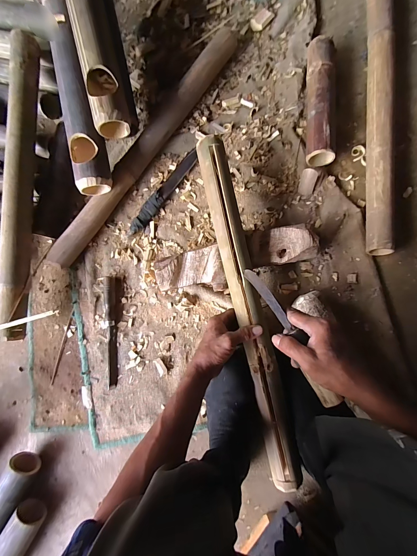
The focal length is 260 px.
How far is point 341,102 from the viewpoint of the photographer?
584mm

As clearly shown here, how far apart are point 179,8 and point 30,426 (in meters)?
1.057

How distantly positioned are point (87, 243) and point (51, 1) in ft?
1.553

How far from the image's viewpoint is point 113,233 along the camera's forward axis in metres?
0.617

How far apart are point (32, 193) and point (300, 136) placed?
0.612 metres

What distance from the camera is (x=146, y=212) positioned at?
1.948 feet

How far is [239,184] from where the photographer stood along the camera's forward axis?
592 mm

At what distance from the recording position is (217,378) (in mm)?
508

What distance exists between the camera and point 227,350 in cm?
44.1

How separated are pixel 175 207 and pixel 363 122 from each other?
1.482ft

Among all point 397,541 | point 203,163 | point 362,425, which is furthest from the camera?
point 203,163

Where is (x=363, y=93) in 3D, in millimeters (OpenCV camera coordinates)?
(341, -406, 576)

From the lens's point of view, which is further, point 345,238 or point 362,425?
point 345,238

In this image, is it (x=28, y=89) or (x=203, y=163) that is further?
(x=28, y=89)

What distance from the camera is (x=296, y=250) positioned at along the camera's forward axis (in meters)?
0.511

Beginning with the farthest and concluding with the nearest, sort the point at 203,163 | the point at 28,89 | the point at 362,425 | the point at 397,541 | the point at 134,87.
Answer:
the point at 134,87 > the point at 28,89 > the point at 203,163 > the point at 362,425 > the point at 397,541

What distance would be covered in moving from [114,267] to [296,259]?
0.402 m

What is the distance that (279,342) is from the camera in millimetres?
382

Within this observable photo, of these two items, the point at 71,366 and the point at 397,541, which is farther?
the point at 71,366

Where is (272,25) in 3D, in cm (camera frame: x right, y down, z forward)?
(15.1, -59.2, 61.2)

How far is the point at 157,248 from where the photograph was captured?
0.599 metres

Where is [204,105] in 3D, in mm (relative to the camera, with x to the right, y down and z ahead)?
(-10, -408, 618)

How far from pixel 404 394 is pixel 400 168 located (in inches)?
17.98
